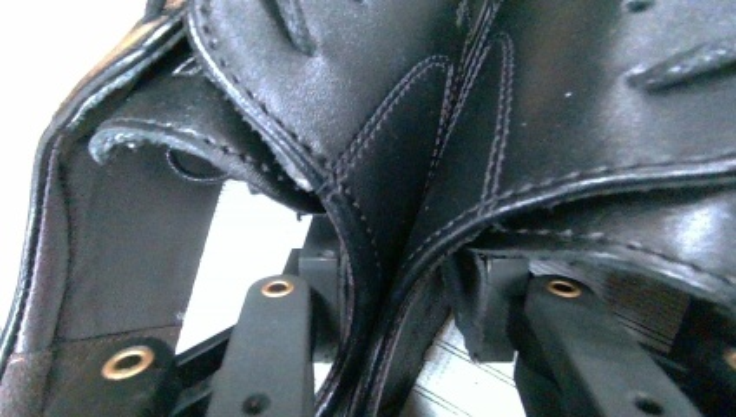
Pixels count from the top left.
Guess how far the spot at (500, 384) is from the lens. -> It's 5.2 inches away.
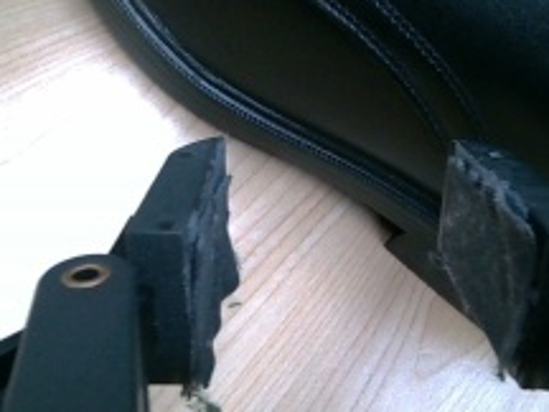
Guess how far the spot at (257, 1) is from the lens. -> It's 5.5 inches away.
